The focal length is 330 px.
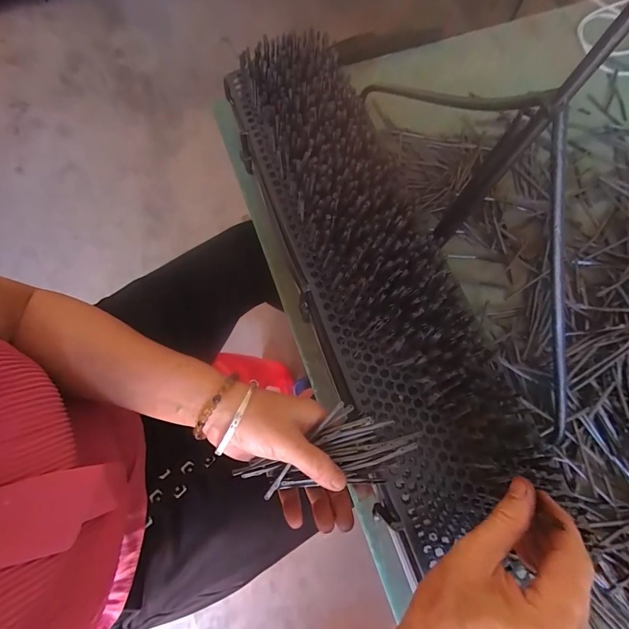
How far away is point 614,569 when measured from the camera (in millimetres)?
324

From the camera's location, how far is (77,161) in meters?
1.18

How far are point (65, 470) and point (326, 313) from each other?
0.23 m

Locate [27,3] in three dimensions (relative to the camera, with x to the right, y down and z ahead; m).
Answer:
(-1.340, -1.452, 1.549)

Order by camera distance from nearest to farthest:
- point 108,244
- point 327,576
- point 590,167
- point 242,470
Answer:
point 242,470 → point 590,167 → point 327,576 → point 108,244

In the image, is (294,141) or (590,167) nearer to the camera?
(294,141)

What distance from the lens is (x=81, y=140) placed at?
50.00 inches

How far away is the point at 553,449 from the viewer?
354mm

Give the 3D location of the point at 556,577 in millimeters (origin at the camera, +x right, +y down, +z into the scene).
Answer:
(126, 136, 172)

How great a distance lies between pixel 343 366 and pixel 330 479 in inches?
3.66

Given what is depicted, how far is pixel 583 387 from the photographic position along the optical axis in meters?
0.37

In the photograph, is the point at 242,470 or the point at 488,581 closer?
the point at 488,581

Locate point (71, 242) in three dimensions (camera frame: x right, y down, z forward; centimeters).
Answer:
(-84.3, -25.1, 115.0)

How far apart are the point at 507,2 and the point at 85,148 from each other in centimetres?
161.0

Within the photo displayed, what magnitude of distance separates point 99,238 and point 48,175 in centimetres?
35.1

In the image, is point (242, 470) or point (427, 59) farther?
point (427, 59)

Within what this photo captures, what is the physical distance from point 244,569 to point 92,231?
1.16 meters

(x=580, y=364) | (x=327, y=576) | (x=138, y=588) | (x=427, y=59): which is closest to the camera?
(x=138, y=588)

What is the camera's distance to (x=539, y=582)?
0.17 m

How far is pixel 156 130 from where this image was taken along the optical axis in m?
1.18

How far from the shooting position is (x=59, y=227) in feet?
3.79

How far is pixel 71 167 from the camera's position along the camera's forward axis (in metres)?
1.18

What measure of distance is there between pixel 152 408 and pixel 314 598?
0.83 meters
